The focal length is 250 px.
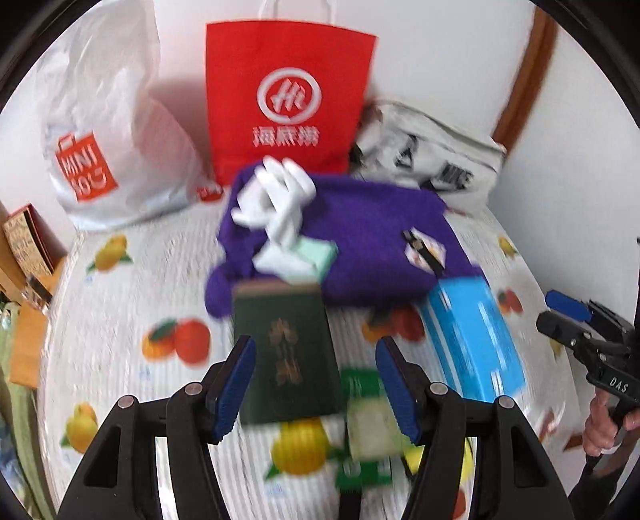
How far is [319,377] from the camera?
169 mm

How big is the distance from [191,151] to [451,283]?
1.283ft

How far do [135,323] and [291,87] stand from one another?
1.149 ft

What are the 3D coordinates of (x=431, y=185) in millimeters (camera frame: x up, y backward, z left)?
(168, -386, -208)

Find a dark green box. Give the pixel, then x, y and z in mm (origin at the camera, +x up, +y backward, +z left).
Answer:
(286, 352), at (-55, -175, 22)

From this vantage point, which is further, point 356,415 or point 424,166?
point 424,166

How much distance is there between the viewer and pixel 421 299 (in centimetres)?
28.2

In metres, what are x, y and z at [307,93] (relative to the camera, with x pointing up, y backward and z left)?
(0.250, -0.265, 0.011)

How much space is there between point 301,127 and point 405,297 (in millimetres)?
274

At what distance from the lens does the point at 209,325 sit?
0.780 feet

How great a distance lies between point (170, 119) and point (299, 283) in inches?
10.97

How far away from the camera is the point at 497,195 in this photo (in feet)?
1.872

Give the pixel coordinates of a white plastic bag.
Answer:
(116,120)

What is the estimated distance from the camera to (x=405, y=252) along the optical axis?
0.338 meters

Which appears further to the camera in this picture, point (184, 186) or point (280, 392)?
point (184, 186)

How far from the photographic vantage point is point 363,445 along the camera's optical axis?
163 mm

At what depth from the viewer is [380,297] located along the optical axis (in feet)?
0.857

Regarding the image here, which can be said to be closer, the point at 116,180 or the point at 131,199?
the point at 116,180

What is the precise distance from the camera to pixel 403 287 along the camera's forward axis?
26.2 cm
